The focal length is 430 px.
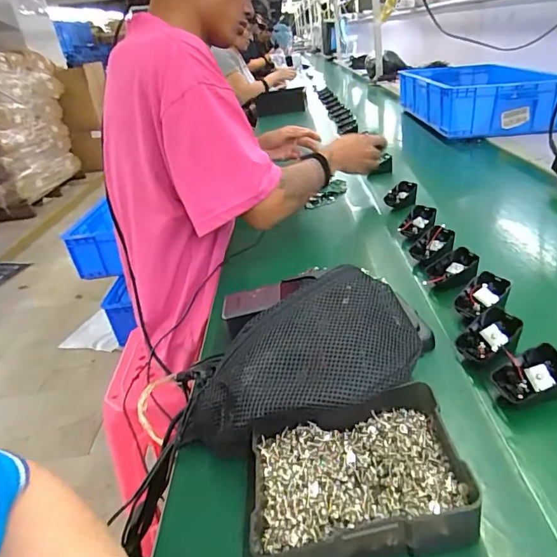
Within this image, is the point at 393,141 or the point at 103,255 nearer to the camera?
the point at 103,255

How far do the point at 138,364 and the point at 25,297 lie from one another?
1609 mm

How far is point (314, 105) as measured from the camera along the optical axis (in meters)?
2.58

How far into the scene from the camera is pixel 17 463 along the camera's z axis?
12.56 inches

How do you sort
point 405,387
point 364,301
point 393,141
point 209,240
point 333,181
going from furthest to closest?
point 393,141, point 333,181, point 209,240, point 364,301, point 405,387

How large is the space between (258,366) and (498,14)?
5.421ft

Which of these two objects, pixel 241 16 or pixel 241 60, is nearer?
pixel 241 16

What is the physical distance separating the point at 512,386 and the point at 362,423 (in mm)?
154

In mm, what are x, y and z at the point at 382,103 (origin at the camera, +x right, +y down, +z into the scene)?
(480, -809, 1862)

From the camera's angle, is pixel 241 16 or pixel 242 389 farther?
pixel 241 16

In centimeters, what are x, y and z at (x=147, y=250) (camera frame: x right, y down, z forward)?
(-22.5, -5.1, 76.8)

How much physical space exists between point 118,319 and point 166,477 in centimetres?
78.0

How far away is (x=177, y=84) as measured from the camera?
0.58 meters

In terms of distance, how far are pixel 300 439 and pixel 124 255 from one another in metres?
0.54

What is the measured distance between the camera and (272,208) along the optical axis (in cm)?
68.4

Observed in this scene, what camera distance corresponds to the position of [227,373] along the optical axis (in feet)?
1.35

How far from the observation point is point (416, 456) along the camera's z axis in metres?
0.36

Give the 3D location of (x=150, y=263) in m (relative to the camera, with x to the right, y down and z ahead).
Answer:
(-0.222, -0.029, 0.784)

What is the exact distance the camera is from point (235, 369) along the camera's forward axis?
410mm

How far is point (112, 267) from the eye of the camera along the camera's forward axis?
127.0cm

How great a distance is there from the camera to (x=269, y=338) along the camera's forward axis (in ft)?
1.37

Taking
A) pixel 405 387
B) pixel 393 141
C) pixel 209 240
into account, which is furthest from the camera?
pixel 393 141

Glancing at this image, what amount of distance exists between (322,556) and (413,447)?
0.368ft
